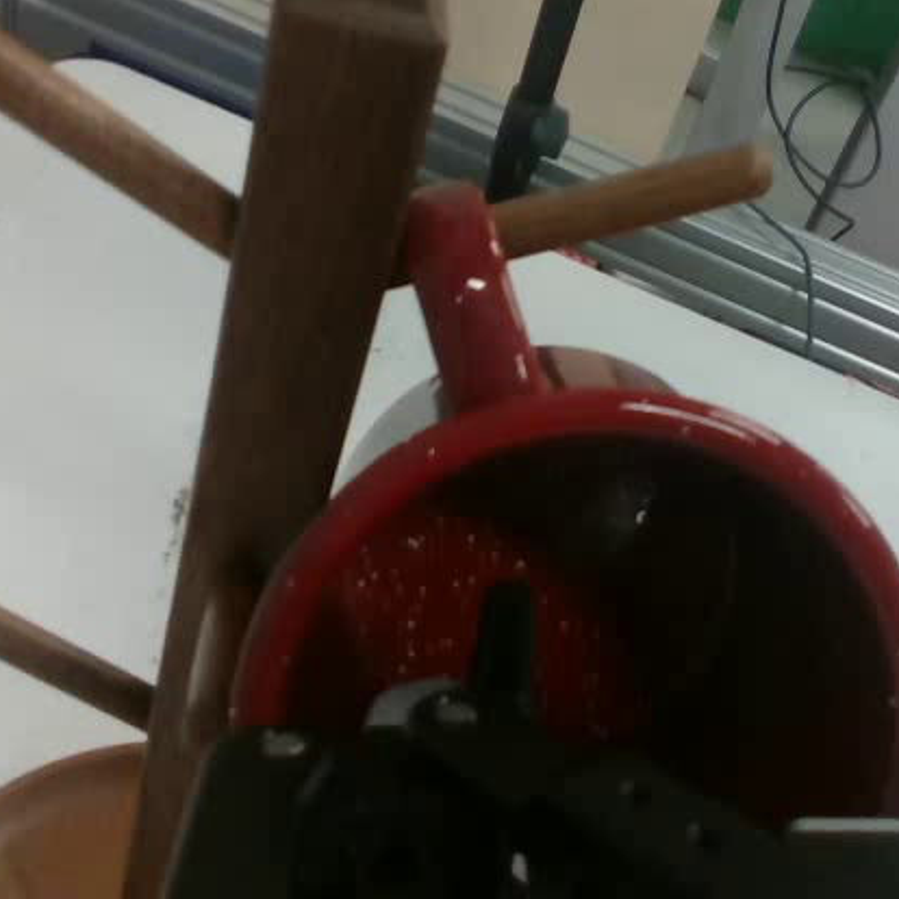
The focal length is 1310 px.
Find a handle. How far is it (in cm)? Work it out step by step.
Pixel: (457, 259)
Opposite edges: (422, 308), (510, 283)
Apparent span = √((510 - 422)² + (308 - 283)²) = 91 px
True span ≈ 1.3 cm
Depth = focal length · true span / apparent span = 1310 · 1.3 / 91 = 18.7 cm
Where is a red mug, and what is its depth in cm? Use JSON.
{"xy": [732, 626], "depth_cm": 25.8}
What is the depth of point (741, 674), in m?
0.251
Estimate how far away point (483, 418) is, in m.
0.170
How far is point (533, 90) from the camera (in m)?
0.748
